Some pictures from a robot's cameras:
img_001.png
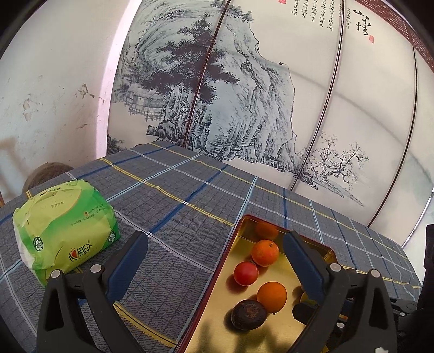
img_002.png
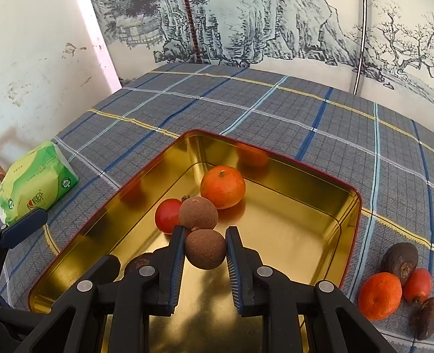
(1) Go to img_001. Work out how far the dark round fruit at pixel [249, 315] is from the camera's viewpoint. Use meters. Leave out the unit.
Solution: 0.128
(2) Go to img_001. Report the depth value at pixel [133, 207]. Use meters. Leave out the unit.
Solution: 0.251
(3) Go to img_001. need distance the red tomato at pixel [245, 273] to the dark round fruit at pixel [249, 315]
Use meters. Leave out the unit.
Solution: 0.054
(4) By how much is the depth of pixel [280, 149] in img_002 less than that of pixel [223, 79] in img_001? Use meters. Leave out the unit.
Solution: 0.297
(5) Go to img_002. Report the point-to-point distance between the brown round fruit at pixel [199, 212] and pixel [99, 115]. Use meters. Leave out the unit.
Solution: 0.389
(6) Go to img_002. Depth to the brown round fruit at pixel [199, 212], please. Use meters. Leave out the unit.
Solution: 0.120
